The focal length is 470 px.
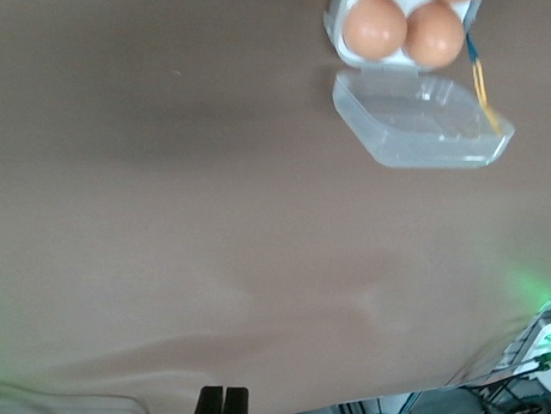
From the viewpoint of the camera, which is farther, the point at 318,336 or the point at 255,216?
the point at 318,336

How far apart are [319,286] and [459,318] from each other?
27.7cm

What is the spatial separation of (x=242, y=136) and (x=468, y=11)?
0.197 m

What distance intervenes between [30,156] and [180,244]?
0.165 meters

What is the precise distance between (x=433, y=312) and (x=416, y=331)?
4.8cm

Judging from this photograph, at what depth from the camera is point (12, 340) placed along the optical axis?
0.509 meters

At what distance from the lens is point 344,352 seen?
0.702 metres

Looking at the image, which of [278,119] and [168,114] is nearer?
[168,114]

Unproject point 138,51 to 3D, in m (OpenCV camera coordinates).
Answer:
(-0.101, -0.114, 0.344)

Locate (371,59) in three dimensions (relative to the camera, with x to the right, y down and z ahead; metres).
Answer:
(0.068, -0.104, 0.341)

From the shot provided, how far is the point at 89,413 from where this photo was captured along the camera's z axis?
649 millimetres

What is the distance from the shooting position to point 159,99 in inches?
14.64

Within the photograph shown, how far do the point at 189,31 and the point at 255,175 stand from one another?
146 mm

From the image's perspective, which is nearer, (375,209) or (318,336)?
(375,209)

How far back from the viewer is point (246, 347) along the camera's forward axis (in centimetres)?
63.0

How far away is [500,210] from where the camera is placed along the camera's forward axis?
1.853ft

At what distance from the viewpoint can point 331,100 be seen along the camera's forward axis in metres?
0.412

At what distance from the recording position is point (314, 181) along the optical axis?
18.34 inches

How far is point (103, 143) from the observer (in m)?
0.384

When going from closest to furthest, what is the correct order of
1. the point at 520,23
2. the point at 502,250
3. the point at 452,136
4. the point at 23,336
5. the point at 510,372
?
1. the point at 452,136
2. the point at 520,23
3. the point at 23,336
4. the point at 502,250
5. the point at 510,372

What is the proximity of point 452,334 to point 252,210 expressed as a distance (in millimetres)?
456

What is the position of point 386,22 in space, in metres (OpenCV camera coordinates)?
(0.075, -0.124, 0.326)

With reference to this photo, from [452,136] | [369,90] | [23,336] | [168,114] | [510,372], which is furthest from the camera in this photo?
[510,372]
